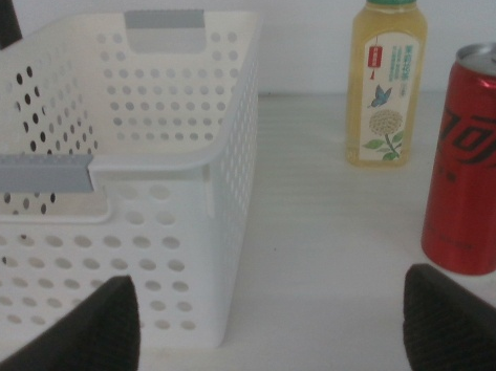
The dustbin at pixel (166, 160) is on the left or the right of the end effector?
left
Camera view: the can at pixel (492, 160) left or right of the gripper?
right
Identify whether the yellow bottle at pixel (385, 88) is left or right of the gripper in the image.
right
Estimate the distance from the camera to the dustbin at pixel (166, 160). (in centimeters)
19.3 cm
would 10 cm of forward travel leave the gripper short of the yellow bottle at pixel (385, 88)
Write 1 for yes and 0 for no.
1
